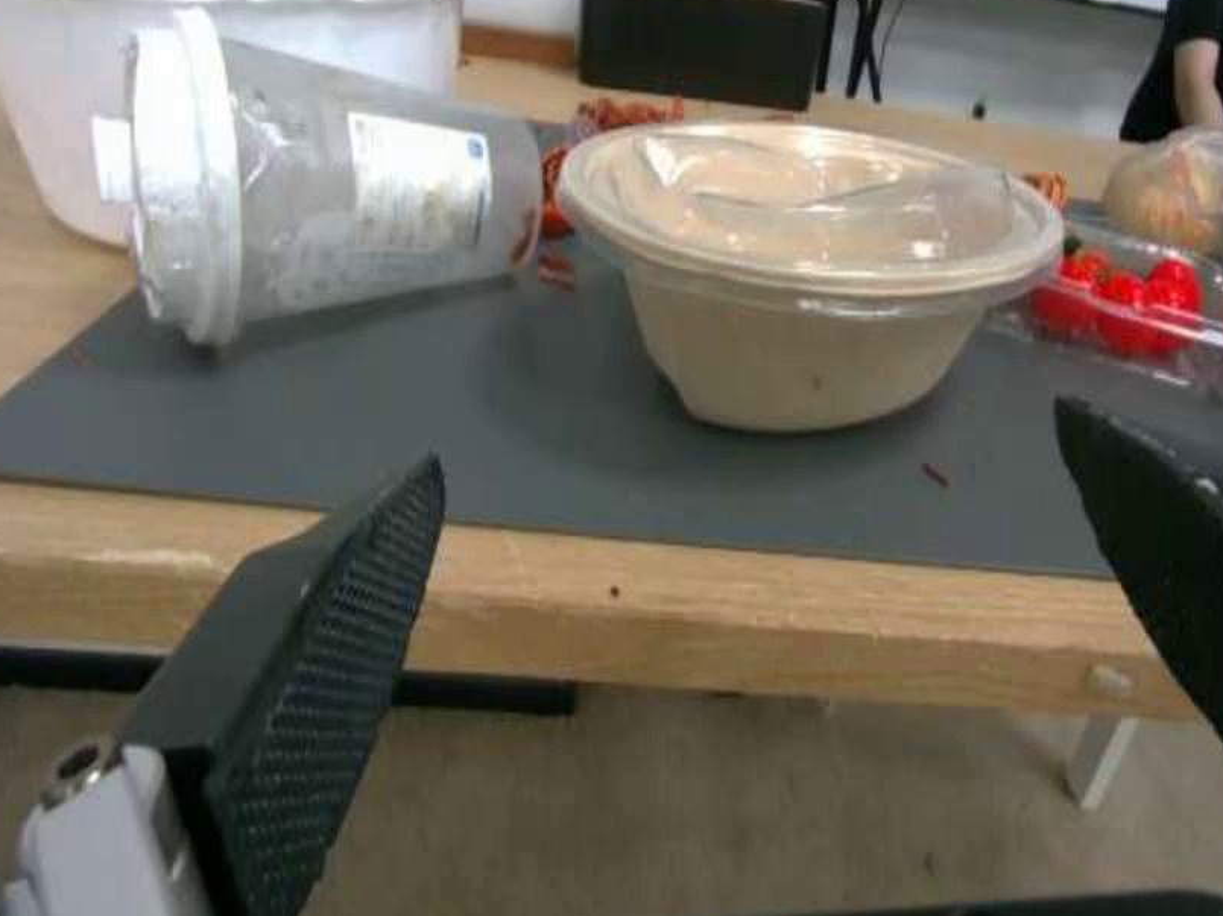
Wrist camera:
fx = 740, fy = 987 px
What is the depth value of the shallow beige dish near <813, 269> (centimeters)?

It's roughly 22.1 cm from the lens.

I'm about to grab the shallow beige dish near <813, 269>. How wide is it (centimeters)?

Just about 14.1 cm.

